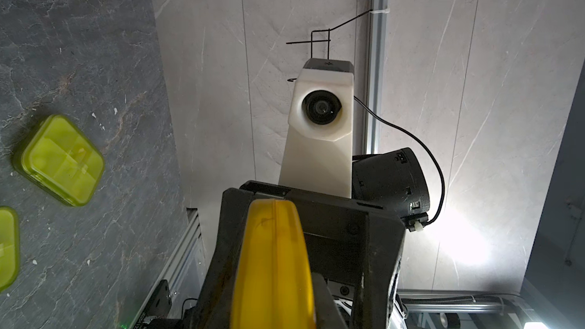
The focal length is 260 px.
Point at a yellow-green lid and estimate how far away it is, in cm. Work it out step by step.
Location: (61, 160)
Opposite edges: (32, 136), (96, 185)
Size in the image = √((96 − 32)² + (185 − 136)²) = 81 px
True size ≈ 8.8 cm
Distance = focal length × true size / size in the image = 260 × 8.8 / 81 = 28.2 cm
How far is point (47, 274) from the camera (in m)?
0.293
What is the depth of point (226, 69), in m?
0.633
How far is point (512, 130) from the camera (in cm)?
63.0
